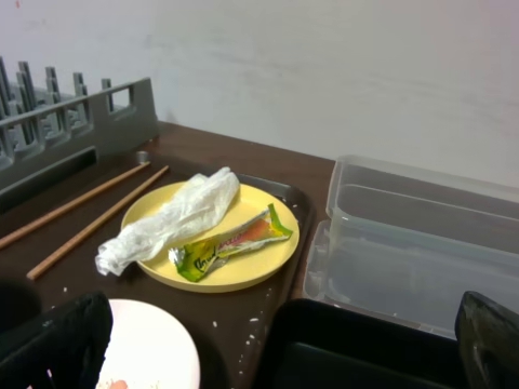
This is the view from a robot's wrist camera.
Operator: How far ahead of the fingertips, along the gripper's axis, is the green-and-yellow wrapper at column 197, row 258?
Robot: 21 cm in the pointing direction.
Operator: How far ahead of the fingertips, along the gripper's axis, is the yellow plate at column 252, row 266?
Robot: 22 cm in the pointing direction.
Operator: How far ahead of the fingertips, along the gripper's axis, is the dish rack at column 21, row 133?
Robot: 29 cm in the pointing direction.
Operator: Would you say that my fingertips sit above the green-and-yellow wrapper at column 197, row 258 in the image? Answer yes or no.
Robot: No.
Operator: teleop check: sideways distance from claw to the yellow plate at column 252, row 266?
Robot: Close to 3 cm to the left.
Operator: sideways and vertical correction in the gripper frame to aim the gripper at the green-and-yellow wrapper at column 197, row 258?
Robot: Move the gripper 8 cm to the left and 12 cm down.
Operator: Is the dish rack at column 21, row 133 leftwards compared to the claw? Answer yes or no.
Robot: Yes.
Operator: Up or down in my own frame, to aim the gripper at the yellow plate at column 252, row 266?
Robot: In the gripper's own frame, the vertical direction toward the yellow plate at column 252, row 266 is down.
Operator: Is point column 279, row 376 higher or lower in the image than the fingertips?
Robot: In the image, point column 279, row 376 appears lower than the fingertips.
